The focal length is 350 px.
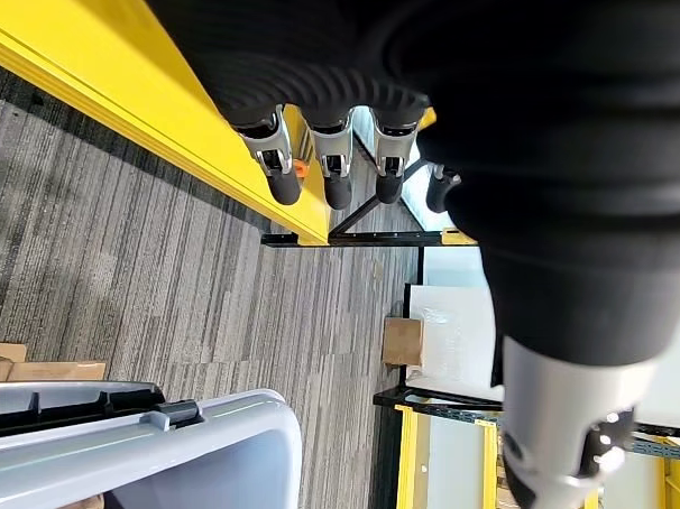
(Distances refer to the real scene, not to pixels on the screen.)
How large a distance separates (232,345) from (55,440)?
718 millimetres

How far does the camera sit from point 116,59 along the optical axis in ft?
1.380

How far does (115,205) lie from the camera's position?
603mm

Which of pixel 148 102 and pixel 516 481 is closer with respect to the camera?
pixel 516 481

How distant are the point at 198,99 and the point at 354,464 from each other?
137.9cm

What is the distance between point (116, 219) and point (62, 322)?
0.179 m

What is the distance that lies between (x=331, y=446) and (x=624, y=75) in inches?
53.71

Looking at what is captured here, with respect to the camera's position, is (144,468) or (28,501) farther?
(144,468)

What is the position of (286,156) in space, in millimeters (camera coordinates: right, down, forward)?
(-23, -42, 154)

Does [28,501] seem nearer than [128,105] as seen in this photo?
Yes

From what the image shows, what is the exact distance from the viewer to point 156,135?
46.6 cm

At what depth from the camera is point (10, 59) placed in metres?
0.348

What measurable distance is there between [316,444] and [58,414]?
1.115 m

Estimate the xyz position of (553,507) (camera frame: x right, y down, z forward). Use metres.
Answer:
(0.046, 0.055, 0.071)

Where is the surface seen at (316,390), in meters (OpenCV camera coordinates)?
(-0.075, 0.452, 1.133)

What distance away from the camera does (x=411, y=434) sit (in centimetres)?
148.9

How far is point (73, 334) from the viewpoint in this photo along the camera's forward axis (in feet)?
1.773

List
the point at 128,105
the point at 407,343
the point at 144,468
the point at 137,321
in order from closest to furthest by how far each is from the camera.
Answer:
the point at 144,468 → the point at 128,105 → the point at 137,321 → the point at 407,343

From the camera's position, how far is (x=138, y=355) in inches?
24.74

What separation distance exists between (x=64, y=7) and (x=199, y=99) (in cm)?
16.8

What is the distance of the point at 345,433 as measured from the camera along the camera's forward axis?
4.244 ft

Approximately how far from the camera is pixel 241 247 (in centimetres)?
86.0

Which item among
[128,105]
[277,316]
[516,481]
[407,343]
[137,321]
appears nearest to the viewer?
[516,481]
